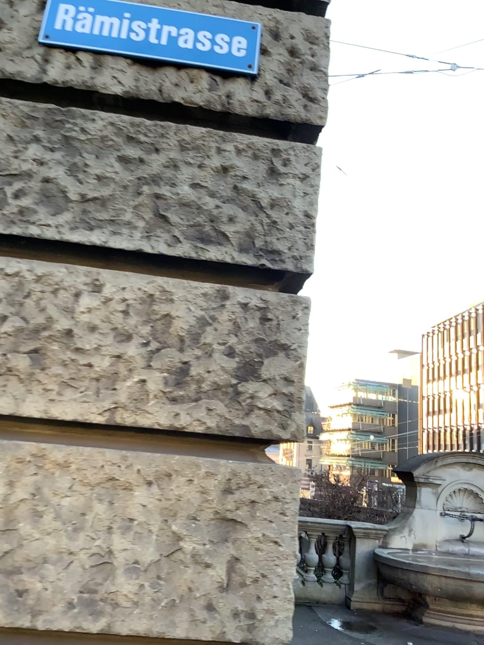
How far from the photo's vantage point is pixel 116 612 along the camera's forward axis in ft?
4.41

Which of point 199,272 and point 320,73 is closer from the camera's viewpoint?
point 199,272

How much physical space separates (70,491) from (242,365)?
1.85ft

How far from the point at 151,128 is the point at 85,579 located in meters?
1.30

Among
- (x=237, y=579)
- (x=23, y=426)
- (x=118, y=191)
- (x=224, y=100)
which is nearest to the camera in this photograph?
(x=237, y=579)

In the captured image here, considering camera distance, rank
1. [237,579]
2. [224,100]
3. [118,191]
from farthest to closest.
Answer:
[224,100] → [118,191] → [237,579]

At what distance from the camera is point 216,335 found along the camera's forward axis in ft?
5.12

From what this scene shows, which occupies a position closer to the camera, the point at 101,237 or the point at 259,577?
the point at 259,577

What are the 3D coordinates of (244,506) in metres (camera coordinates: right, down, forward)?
(0.01, 0.51, 1.45)

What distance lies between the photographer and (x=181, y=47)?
1.75 meters

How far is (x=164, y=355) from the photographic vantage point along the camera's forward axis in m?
1.52

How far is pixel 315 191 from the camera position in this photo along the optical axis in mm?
1712

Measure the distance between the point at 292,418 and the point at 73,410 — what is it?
607 millimetres

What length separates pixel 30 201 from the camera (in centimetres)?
159

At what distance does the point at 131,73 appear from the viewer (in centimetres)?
172

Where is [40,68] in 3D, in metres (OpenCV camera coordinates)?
(-0.63, -0.78, 1.69)

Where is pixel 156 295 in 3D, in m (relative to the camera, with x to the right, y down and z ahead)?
(-0.24, -0.06, 1.56)

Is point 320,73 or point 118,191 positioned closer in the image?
point 118,191

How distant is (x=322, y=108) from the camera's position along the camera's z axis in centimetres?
178

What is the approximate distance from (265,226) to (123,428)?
2.40 ft

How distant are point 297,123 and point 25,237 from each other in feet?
3.06

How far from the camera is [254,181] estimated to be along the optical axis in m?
1.69

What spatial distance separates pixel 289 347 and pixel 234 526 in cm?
52
